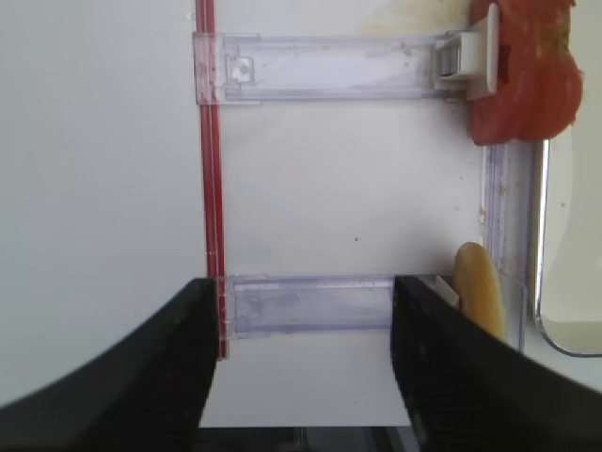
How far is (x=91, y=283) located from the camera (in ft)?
0.93

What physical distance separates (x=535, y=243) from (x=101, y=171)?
255mm

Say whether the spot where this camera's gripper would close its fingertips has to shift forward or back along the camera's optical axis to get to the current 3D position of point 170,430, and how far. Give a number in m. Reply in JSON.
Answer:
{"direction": "back", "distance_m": 0.038}

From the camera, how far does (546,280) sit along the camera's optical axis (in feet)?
0.93

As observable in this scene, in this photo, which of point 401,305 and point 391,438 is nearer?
point 401,305

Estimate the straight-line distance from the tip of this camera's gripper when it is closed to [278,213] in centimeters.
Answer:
15.8

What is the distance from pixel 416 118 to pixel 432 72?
26 mm

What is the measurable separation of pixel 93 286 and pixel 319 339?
14.2 cm

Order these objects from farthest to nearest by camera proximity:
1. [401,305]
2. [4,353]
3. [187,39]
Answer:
[4,353]
[187,39]
[401,305]

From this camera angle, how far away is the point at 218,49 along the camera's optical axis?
0.26 metres

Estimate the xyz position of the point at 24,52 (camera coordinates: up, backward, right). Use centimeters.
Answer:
(8.6, -26.3, -15.7)

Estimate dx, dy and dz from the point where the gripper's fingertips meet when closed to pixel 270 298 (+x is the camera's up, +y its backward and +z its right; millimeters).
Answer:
(-30, -164, -21)

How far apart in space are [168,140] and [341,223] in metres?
0.11

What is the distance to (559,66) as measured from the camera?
20.8 cm

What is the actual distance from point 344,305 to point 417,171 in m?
0.09

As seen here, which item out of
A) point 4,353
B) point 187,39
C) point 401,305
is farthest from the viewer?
point 4,353

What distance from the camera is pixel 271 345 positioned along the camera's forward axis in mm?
289

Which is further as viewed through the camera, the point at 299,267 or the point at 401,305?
the point at 299,267

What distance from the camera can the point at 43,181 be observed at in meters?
0.27

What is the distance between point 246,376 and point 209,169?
0.435 ft

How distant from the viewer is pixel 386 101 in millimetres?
268

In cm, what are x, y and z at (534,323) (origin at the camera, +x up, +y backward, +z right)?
(-7.3, -28.5, 14.3)

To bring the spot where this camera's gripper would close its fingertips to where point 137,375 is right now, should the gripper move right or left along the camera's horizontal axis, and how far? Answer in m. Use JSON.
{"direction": "left", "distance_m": 0.027}

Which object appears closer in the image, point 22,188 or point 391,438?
point 22,188

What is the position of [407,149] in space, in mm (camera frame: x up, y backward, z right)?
(32, -271, 62)

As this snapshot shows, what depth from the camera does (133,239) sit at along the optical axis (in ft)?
0.92

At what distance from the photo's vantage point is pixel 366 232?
0.28 metres
